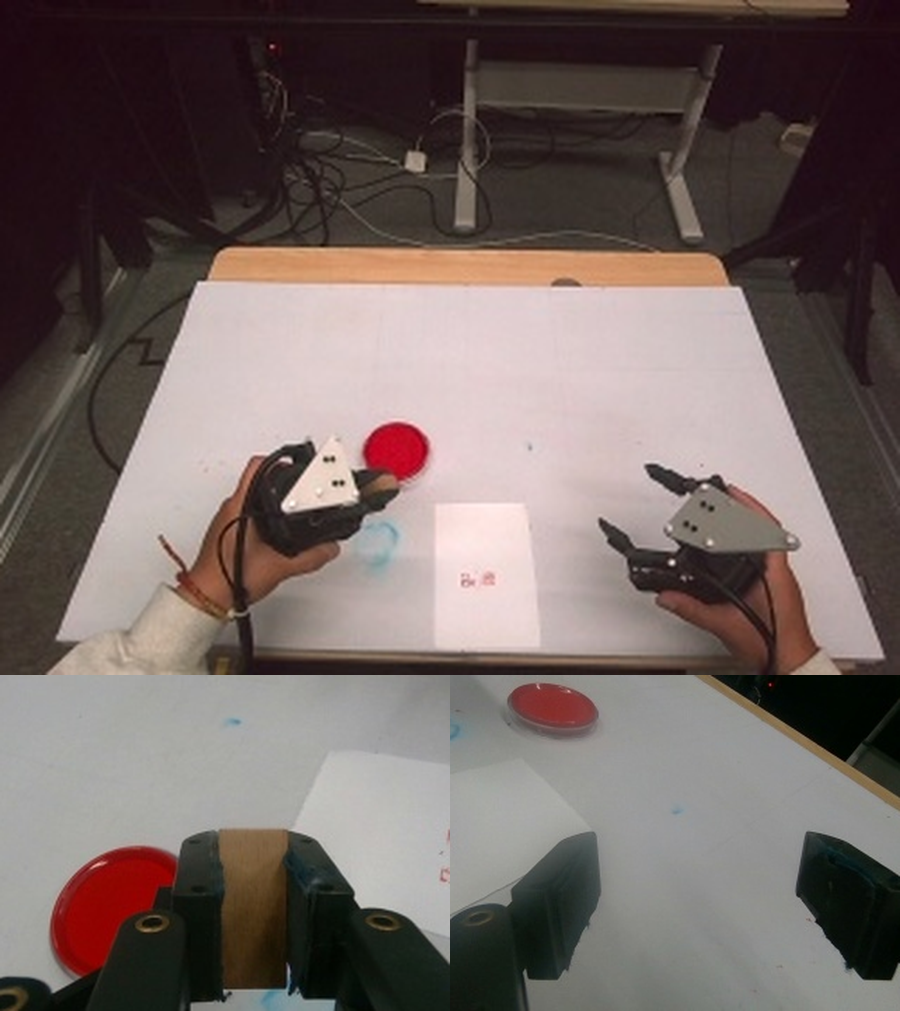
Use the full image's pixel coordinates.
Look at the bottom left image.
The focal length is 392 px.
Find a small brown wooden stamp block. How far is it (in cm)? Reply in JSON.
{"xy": [254, 918], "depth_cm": 9.5}
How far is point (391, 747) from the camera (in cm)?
23.4
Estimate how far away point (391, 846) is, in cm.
20.2
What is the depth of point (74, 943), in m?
0.19
